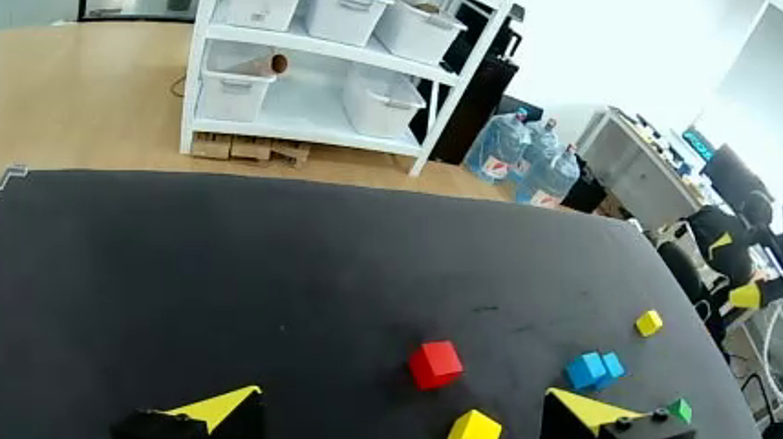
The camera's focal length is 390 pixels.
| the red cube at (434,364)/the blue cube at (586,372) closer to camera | the red cube |
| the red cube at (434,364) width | 4 centimeters |
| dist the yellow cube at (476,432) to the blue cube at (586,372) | 18 centimeters |
